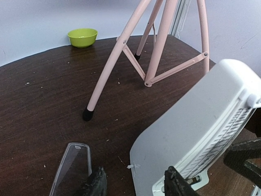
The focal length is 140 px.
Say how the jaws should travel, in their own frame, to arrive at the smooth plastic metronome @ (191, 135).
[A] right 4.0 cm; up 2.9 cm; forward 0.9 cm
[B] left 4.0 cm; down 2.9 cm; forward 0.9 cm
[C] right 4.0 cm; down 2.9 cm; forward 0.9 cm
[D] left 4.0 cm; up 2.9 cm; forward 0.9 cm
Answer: A
